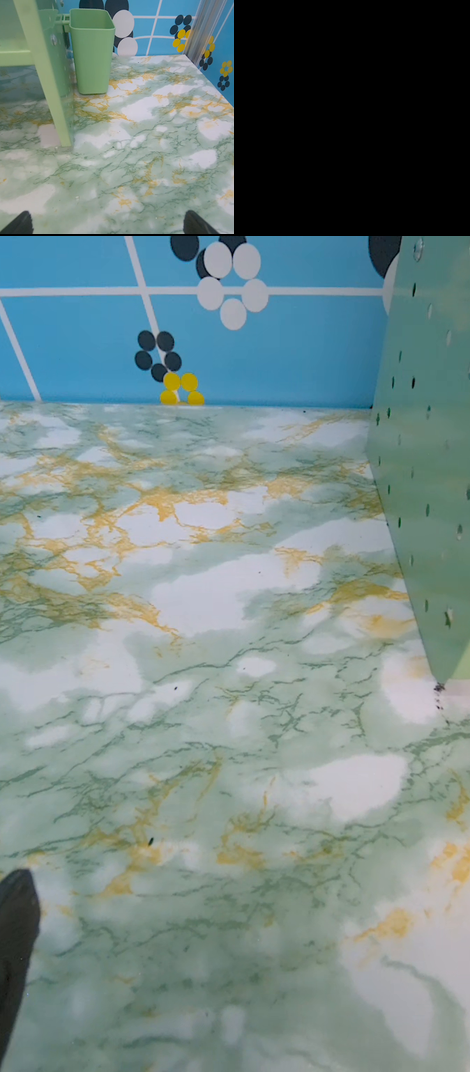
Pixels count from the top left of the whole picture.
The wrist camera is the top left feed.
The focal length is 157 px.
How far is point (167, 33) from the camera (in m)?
0.41
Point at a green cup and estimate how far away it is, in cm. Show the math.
Location: (93, 51)
Endpoints: (73, 51), (112, 50)
Span in the image = √((112 - 73)² + (51 - 50)²) = 39 px
Physical span ≈ 5.6 cm
Distance = focal length × physical span / span in the image = 157 × 5.6 / 39 = 22.5 cm
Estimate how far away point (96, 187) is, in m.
0.18
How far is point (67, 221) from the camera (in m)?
0.16
